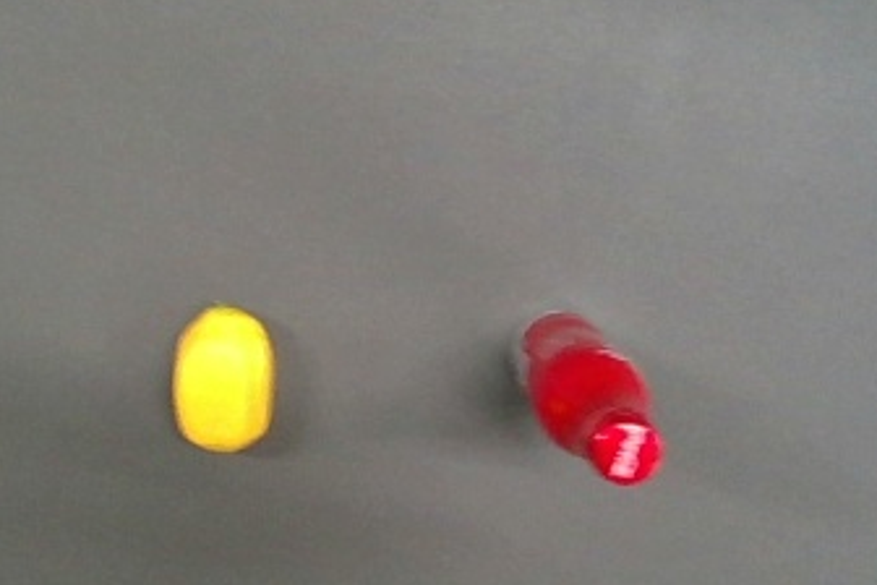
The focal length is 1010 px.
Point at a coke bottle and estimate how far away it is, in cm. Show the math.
Location: (588, 393)
Edge pixels: (552, 440), (631, 360)
Size in the image = sqrt((631 - 552)^2 + (440 - 360)^2) = 112 px
Physical size ≈ 5.1 cm
Depth = focal length * physical size / size in the image = 1010 * 5.1 / 112 = 46.0 cm
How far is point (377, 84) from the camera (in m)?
0.543
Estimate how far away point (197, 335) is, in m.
0.539
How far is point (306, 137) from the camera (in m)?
0.549
